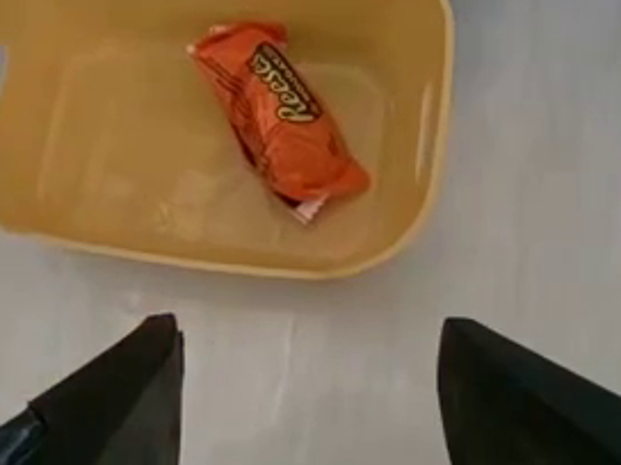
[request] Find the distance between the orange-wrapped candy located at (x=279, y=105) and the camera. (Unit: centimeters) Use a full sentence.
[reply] The orange-wrapped candy located at (x=279, y=105) sits 25.5 centimeters from the camera.
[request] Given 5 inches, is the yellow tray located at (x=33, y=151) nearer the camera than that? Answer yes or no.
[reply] No.
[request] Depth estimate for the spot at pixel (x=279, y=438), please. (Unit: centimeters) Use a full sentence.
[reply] Along the camera's viewing axis, the spot at pixel (x=279, y=438) is 25.3 centimeters out.
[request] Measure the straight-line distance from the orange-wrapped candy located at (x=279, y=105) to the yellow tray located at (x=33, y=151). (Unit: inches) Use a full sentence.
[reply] The Euclidean distance from the orange-wrapped candy located at (x=279, y=105) to the yellow tray located at (x=33, y=151) measures 3.7 inches.
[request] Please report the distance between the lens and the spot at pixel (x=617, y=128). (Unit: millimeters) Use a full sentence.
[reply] The spot at pixel (x=617, y=128) is at a depth of 278 millimeters.
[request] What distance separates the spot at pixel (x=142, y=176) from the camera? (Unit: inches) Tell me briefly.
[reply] The spot at pixel (x=142, y=176) sits 10.7 inches from the camera.
